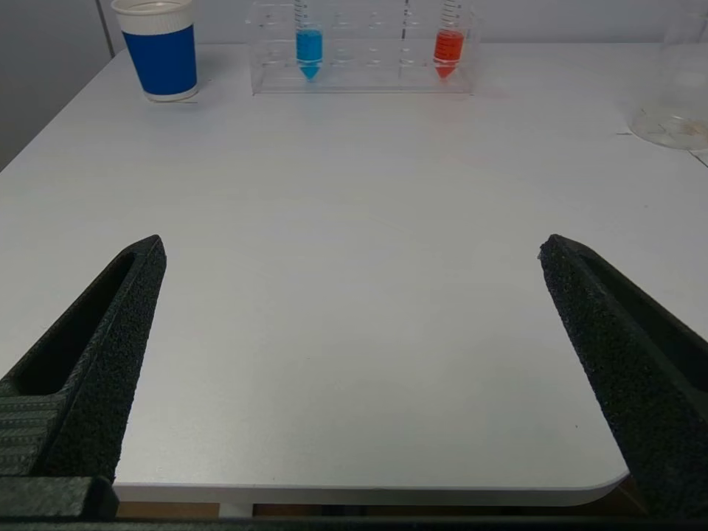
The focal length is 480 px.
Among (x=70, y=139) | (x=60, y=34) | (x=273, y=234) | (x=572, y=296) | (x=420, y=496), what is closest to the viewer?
(x=572, y=296)

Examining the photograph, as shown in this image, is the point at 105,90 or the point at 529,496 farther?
the point at 105,90

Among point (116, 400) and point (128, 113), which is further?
point (128, 113)

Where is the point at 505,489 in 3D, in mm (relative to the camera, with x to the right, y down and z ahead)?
(65, 97, 211)

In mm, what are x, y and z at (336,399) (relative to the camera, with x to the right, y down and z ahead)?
(-9, 67, 239)

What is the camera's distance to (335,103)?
50.0 centimetres

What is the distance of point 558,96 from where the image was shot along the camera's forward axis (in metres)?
0.53

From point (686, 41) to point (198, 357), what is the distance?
0.46 m

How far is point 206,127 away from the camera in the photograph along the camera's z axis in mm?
454

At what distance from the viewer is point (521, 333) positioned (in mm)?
276

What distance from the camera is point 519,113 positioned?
0.49m

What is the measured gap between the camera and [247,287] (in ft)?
0.96

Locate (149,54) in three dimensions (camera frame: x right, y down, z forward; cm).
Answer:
(-20.5, -21.2, 45.9)

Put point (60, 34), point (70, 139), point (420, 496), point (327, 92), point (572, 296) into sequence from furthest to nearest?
point (60, 34), point (327, 92), point (70, 139), point (420, 496), point (572, 296)

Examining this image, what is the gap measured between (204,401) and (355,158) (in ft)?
0.83

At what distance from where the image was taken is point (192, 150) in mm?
418

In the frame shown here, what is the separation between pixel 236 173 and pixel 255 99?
15.6 cm

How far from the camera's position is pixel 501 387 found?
249mm

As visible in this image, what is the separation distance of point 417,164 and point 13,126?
729 mm

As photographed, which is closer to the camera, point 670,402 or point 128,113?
point 670,402

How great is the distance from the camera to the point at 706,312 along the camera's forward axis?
0.963 feet

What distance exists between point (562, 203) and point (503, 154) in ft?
0.26
